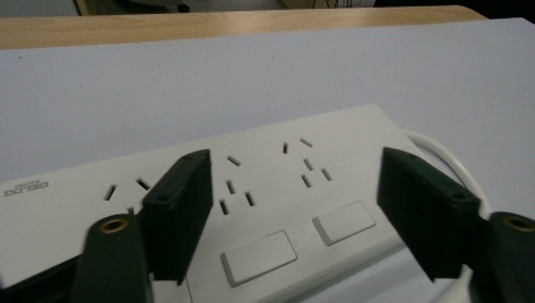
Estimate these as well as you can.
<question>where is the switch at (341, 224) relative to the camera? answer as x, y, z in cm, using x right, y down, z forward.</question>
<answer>3.4, 3.3, 12.6</answer>
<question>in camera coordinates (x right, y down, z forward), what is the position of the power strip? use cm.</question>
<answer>1.4, 3.5, 12.3</answer>
